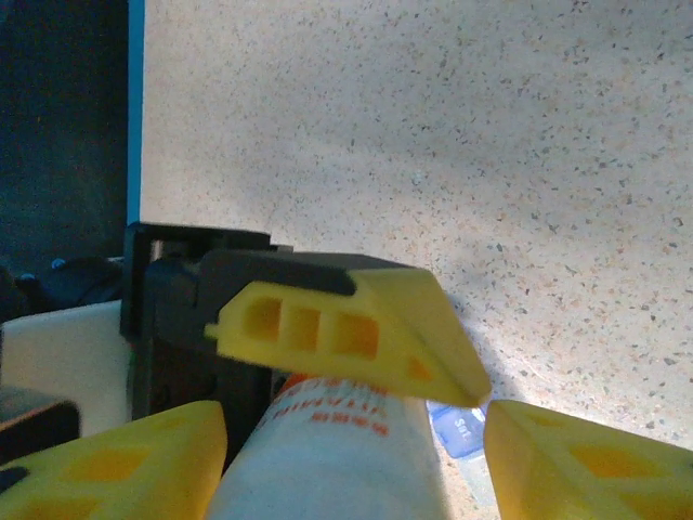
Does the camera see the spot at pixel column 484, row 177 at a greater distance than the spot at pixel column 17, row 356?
yes
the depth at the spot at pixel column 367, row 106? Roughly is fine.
0.30 m from the camera.
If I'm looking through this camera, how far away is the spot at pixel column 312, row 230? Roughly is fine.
Estimated at 0.36 m.
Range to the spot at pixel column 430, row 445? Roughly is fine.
0.08 m, roughly.
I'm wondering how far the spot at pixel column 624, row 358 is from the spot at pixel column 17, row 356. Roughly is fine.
Straight line: 0.24 m.
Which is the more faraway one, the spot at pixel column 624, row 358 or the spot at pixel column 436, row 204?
The spot at pixel column 436, row 204.
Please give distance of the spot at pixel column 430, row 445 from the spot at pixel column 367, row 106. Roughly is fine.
Approximately 0.27 m.
